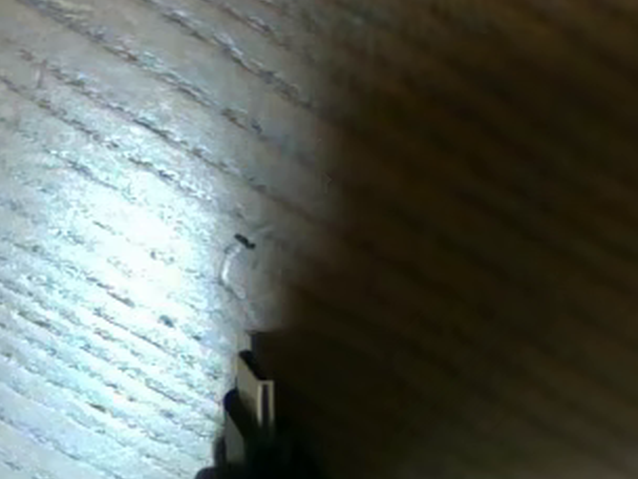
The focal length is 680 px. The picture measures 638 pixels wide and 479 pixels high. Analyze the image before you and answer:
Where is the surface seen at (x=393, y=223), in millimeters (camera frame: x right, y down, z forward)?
(8, -2, 79)

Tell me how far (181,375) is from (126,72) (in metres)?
0.039

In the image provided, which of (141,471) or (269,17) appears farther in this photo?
(141,471)

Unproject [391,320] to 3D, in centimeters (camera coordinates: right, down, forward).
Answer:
(0.8, 1.0, 8.3)

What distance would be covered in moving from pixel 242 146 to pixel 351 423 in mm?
39

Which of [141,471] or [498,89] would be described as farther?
[141,471]

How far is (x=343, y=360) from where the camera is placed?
0.281 feet

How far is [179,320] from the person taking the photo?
8.5 cm

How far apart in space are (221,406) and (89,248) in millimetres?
27

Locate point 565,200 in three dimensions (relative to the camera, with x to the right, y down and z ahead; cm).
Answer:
(2.6, -0.4, 7.7)

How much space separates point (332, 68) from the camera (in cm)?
7.3

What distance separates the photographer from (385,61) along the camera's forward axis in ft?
0.238

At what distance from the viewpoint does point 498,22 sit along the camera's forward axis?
0.070m

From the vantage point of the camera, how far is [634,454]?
87 millimetres

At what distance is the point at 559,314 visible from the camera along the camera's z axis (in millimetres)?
81

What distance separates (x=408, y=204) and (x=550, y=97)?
1.8cm

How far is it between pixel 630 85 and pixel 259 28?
38 millimetres

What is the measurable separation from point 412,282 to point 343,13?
0.101 ft

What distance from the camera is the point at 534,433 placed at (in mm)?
87

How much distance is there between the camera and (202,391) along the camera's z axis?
3.50 inches
